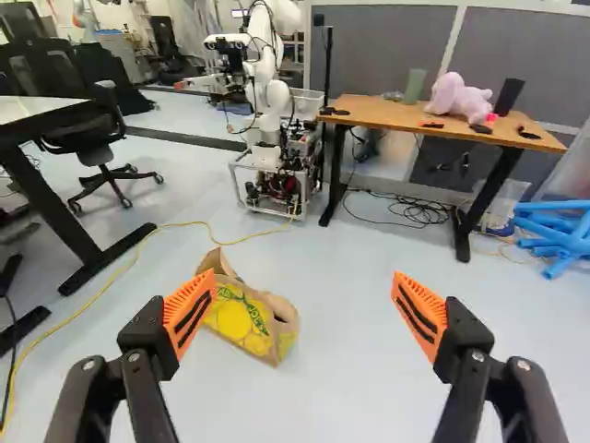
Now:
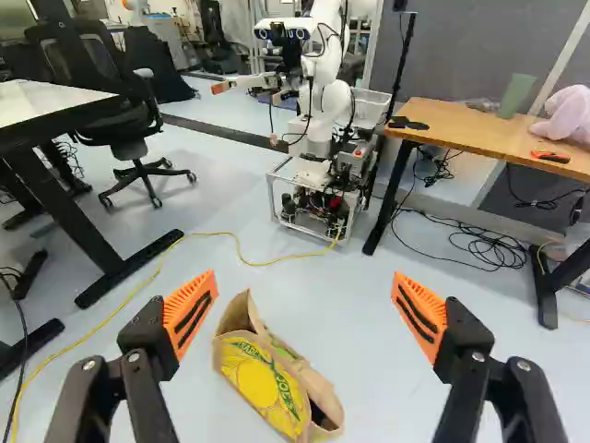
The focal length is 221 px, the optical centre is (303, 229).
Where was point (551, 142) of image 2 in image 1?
[438, 116]
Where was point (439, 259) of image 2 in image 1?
[381, 223]
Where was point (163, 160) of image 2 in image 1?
[128, 166]
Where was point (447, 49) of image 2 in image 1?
[365, 54]
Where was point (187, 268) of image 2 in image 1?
[163, 253]
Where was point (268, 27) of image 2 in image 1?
[214, 40]
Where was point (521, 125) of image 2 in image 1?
[421, 108]
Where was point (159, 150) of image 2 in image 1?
[124, 158]
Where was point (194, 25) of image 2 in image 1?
[146, 40]
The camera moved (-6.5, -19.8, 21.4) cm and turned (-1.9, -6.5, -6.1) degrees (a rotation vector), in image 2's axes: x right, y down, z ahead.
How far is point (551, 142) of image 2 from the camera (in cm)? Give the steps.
Same point in image 1: (438, 116)
Lens distortion: too large to triangulate
Depth ≈ 76.9 cm
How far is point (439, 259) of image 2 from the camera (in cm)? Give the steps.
Same point in image 1: (381, 223)
Lens distortion: small
With the camera's turn undone = (381, 223) rotated by (1.9, 6.5, 6.1) degrees = (411, 225)
Parallax in y = 225 − 259 = -34 px
Pixels from centre = 225 − 229 = -4 px
Depth = (focal length × move down − pixels from centre × move ahead) ÷ parallax = (221 × (-19.8) − (-4) × 21.4) ÷ (-34) = (-4375.8 − (-85.6)) ÷ (-34) = -4290.2 ÷ (-34) = 126.2 cm
